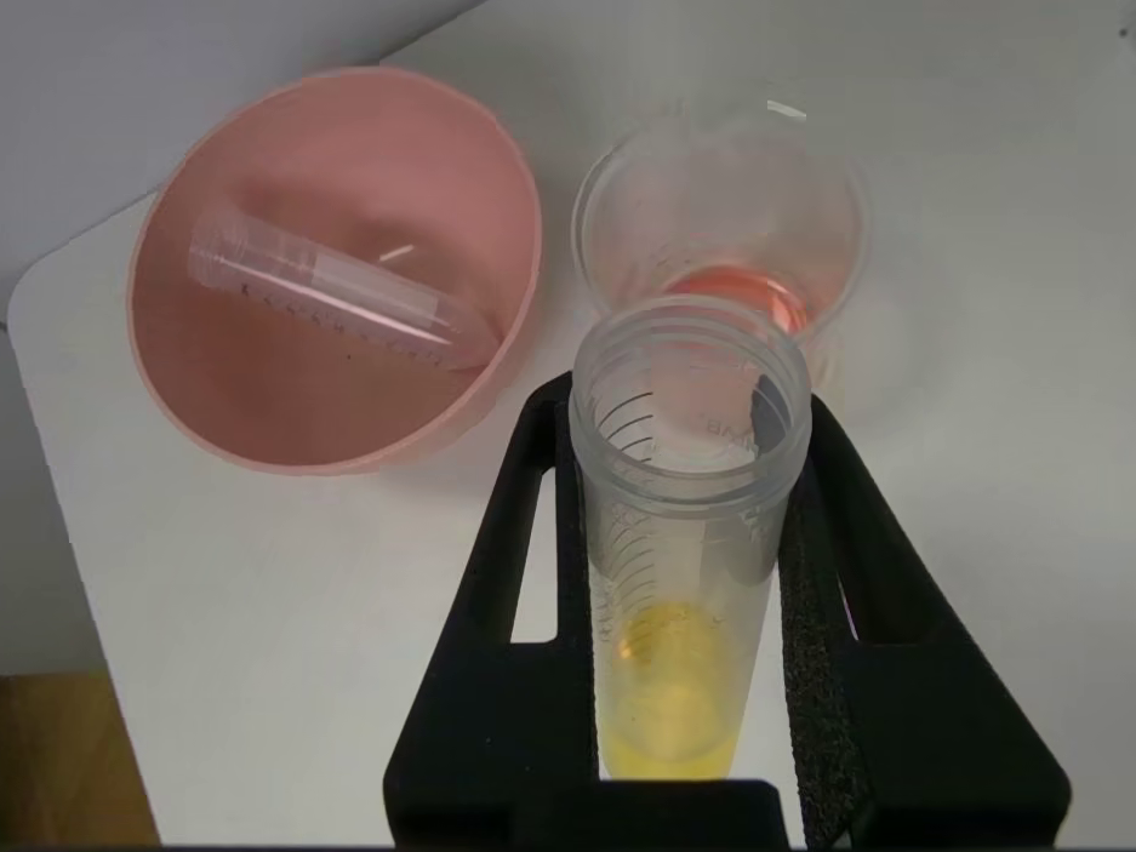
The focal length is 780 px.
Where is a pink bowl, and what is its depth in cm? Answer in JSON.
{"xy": [366, 155], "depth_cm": 31.1}
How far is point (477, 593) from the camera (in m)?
0.086
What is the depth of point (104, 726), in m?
1.165
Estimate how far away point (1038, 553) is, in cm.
27.9
